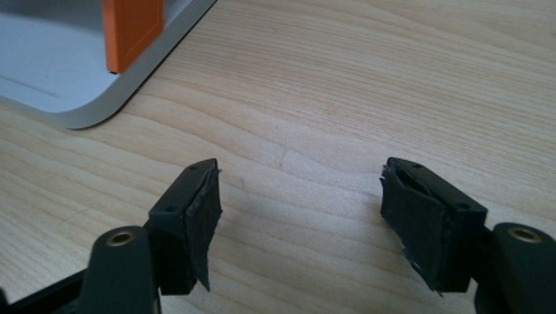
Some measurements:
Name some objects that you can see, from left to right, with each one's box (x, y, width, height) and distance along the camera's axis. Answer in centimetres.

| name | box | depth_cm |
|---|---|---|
| gray plastic tray | [0, 0, 215, 128] | 14.8 |
| orange block | [102, 0, 62, 73] | 13.4 |

